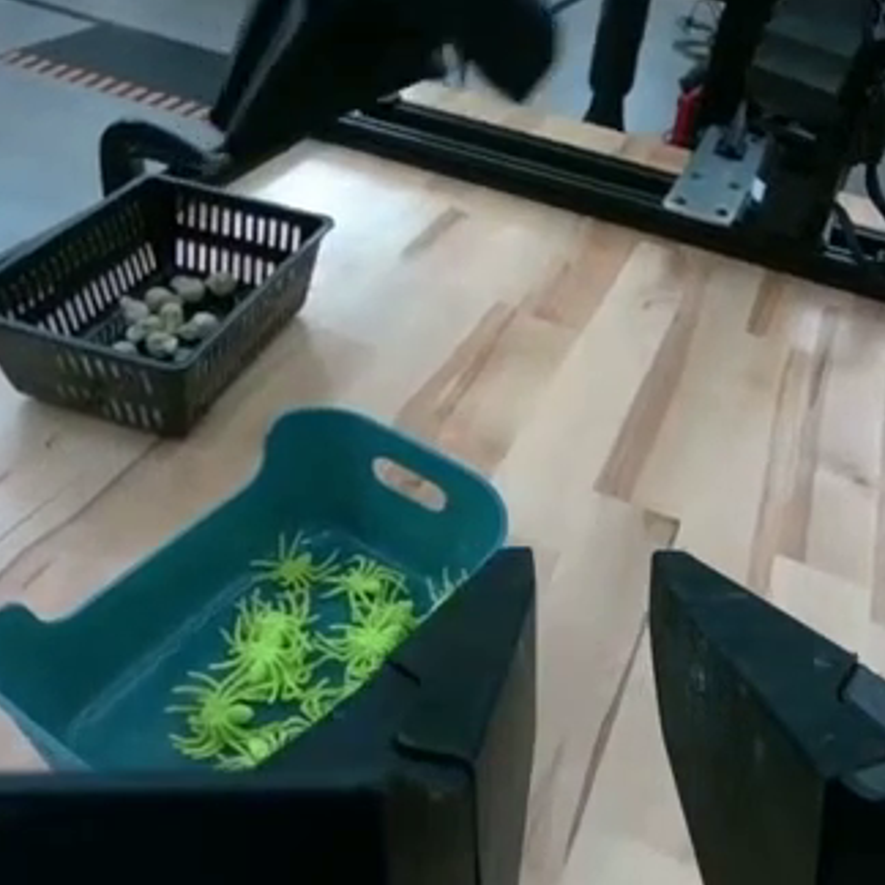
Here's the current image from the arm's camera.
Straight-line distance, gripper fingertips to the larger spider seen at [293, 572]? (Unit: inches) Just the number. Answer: 9.9
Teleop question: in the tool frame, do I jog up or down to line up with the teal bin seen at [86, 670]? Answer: down
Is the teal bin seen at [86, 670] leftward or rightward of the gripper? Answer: left
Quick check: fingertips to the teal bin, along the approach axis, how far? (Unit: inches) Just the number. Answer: 5.6
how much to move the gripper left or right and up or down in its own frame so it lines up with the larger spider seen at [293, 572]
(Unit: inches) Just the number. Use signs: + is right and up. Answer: -3.8, -4.3
